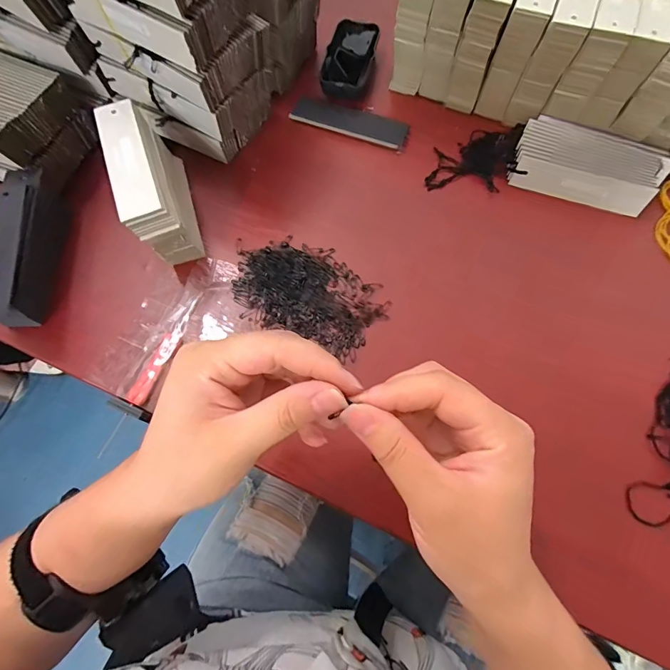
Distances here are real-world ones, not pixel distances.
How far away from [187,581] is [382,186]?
376mm

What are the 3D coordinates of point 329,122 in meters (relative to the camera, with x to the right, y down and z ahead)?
(-0.006, -0.237, 0.444)

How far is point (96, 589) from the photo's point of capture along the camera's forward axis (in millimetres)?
228

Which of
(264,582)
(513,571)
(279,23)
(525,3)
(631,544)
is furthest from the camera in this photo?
(264,582)

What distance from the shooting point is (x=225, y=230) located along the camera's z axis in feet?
1.280

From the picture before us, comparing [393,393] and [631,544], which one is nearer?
[393,393]

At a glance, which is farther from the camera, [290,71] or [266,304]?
[290,71]

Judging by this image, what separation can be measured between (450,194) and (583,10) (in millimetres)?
179

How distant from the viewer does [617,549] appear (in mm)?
301

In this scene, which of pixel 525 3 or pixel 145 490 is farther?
pixel 525 3

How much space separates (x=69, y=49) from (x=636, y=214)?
0.550 m

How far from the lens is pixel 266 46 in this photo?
14.48 inches

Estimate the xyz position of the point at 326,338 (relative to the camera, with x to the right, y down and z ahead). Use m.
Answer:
(-0.007, 0.003, 0.345)

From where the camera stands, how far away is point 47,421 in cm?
115.1

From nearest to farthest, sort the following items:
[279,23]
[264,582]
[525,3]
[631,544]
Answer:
[631,544], [525,3], [279,23], [264,582]

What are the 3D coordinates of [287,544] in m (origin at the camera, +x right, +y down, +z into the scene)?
(-0.056, 0.248, 0.470)

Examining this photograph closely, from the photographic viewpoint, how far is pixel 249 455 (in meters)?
0.179

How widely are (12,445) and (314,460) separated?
1.211 m

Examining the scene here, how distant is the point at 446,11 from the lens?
0.378 meters

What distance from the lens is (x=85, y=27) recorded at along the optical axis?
0.341m

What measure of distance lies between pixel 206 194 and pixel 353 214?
154 mm

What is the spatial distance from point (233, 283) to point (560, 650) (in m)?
0.331

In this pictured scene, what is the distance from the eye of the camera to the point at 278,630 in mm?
322
